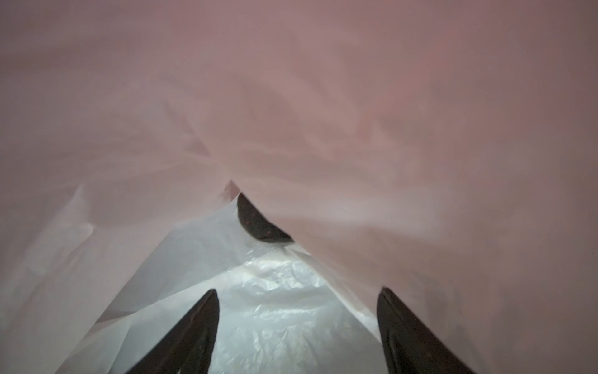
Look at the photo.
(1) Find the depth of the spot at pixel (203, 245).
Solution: 21.2 centimetres
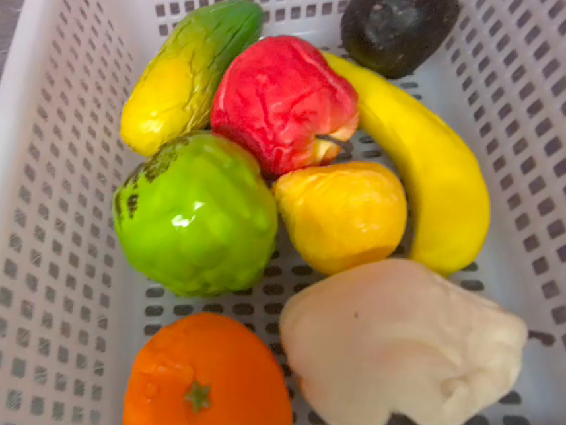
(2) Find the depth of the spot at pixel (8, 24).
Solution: 34.1 centimetres
